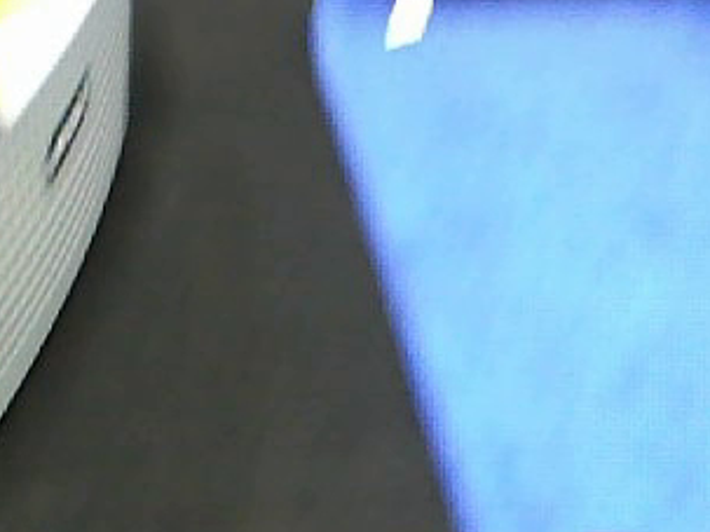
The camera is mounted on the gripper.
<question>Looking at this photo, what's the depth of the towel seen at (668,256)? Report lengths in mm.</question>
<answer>~625 millimetres</answer>
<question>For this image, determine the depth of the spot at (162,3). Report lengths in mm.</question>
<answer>~761 millimetres</answer>
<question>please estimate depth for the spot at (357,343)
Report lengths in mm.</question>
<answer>~545 millimetres</answer>
